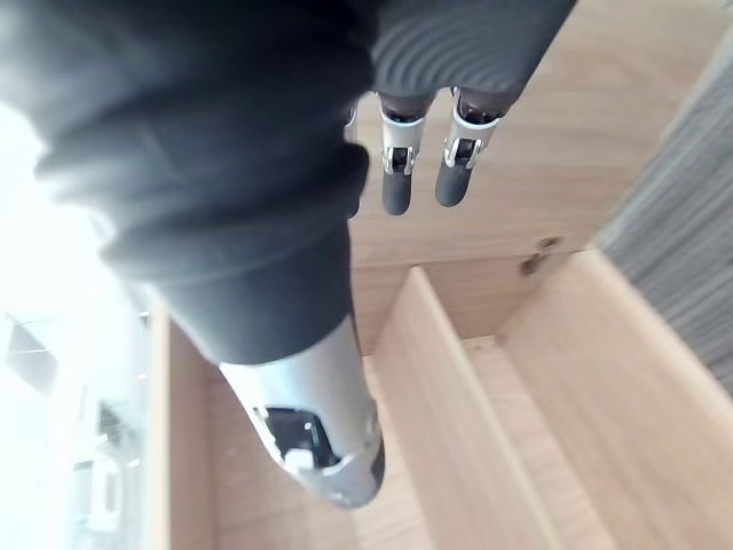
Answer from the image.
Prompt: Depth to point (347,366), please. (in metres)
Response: 0.096 m

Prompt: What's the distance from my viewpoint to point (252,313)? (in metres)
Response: 0.066 m

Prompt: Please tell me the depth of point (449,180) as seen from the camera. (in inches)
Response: 7.0 in

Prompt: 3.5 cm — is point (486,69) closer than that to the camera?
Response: nope

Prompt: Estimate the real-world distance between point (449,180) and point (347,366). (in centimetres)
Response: 12.3 cm

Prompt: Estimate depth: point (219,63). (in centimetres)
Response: 4.3 cm

